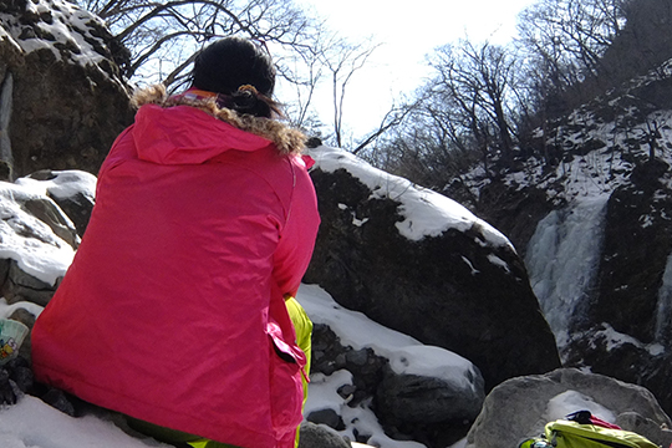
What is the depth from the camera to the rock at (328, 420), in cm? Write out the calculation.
Edge pixels: (306, 414), (345, 427)
Actual size across the line of sight ≈ 40.9 cm
Size in pixels = √((345 - 306)² + (427 - 414)²) = 41 px
Focal length ≈ 760 px
Distance = focal length · actual size / size in pixels = 760 · 40.9 / 41 = 758.1 cm
